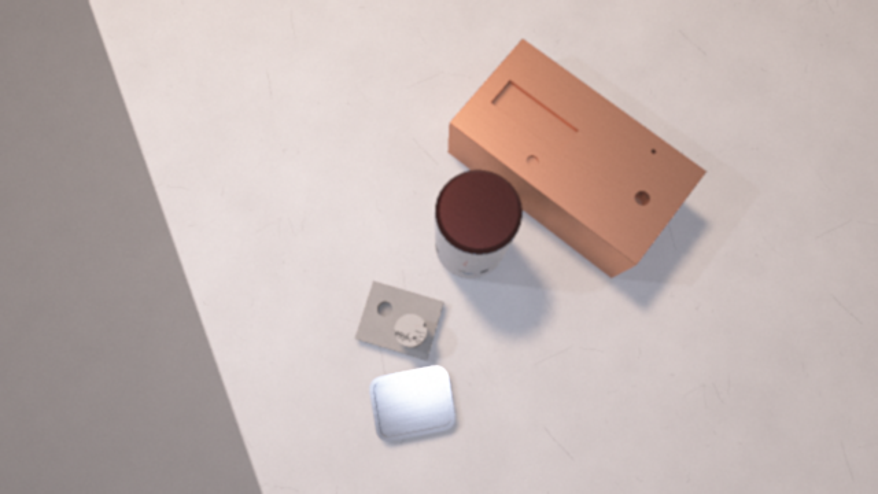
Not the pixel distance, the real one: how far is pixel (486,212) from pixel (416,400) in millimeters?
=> 192 mm.
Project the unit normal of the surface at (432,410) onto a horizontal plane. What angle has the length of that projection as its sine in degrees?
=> 0°.
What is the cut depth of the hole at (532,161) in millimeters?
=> 4 mm.
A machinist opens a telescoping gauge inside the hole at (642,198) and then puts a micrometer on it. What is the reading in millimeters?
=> 13 mm.
